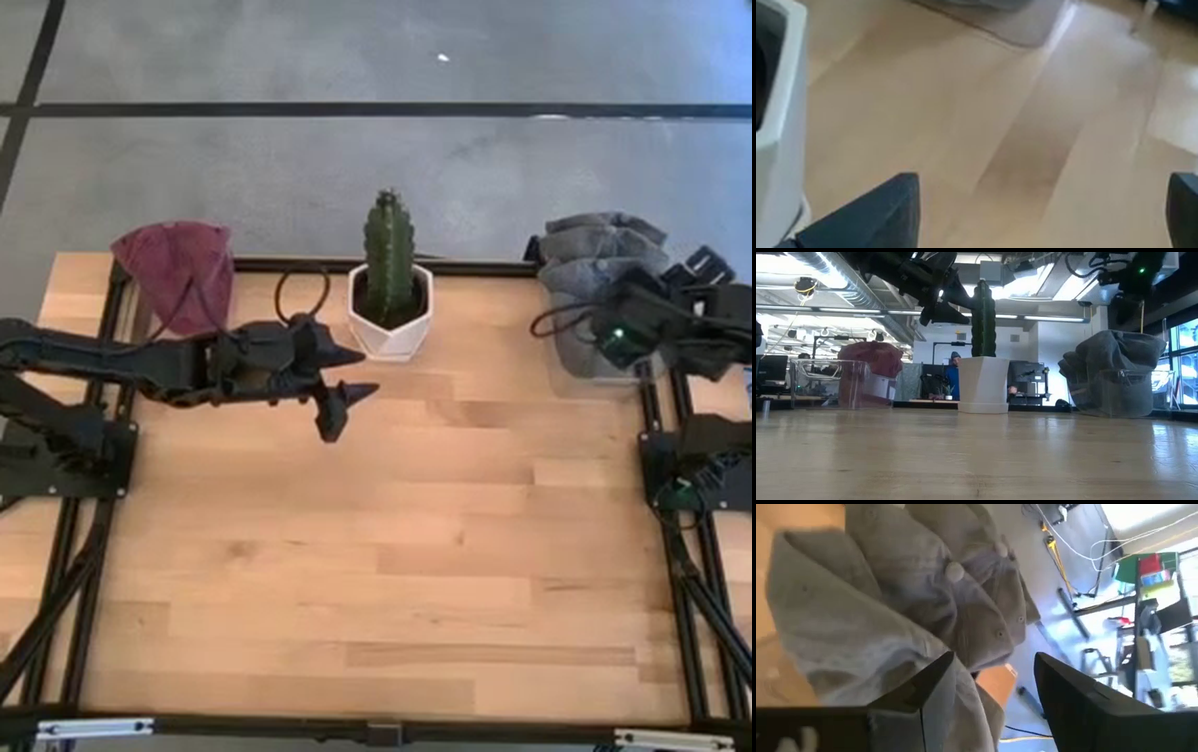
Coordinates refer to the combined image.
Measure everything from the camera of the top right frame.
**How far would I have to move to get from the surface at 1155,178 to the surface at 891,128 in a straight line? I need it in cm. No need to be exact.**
approx. 19 centimeters

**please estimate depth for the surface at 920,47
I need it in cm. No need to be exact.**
approx. 44 centimeters

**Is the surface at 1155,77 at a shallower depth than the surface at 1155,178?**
no

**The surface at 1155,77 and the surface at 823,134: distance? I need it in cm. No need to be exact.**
approx. 28 centimeters

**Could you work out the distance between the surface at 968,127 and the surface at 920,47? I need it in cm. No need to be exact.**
approx. 9 centimeters

